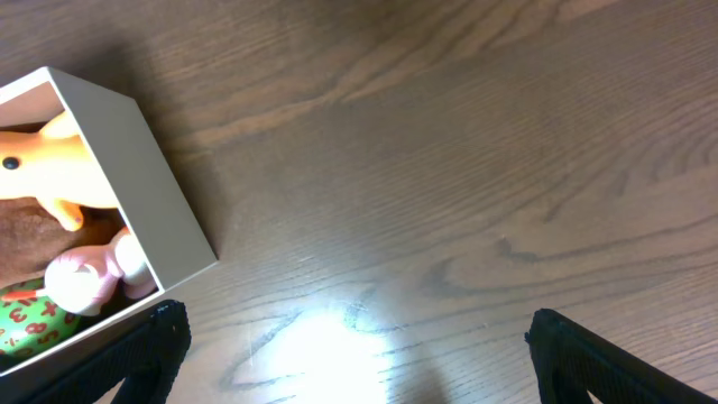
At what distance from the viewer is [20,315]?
0.941ft

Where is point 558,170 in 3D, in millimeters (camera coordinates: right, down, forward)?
(199, -30, 356)

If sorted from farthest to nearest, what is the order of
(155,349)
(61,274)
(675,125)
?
(675,125) > (61,274) > (155,349)

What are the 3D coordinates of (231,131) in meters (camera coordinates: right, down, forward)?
(-0.123, -0.068, 0.361)

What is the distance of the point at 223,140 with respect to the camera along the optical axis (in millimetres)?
361

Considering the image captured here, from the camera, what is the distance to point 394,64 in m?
0.356

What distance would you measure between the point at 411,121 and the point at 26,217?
34.1 cm

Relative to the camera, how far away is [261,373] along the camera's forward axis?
1.205 feet

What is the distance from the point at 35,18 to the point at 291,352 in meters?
0.421

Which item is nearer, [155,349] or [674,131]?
[155,349]

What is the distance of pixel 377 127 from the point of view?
0.358 meters

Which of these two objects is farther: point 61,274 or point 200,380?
point 200,380

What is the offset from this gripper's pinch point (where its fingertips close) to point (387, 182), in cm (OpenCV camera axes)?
(3.2, -5.3, 26.5)

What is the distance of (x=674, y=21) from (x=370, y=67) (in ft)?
0.974

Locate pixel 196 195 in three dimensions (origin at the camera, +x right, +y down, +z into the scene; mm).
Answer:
(-159, -5, 363)

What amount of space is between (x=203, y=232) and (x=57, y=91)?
165 millimetres

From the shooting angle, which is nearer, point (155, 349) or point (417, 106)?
point (155, 349)

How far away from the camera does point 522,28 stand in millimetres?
353

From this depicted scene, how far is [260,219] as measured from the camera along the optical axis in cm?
36.3

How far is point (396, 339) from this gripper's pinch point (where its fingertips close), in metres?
0.291

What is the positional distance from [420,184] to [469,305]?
5.13 inches

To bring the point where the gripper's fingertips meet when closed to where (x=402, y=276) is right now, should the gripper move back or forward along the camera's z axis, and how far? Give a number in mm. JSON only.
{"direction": "forward", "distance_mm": 267}

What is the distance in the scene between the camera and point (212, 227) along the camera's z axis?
14.33 inches

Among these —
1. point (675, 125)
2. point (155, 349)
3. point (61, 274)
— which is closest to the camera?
point (155, 349)

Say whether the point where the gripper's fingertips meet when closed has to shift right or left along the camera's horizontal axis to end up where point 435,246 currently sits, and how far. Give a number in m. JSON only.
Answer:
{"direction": "right", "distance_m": 0.079}

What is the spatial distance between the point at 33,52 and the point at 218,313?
321 millimetres

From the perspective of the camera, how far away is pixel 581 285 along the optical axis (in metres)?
0.359
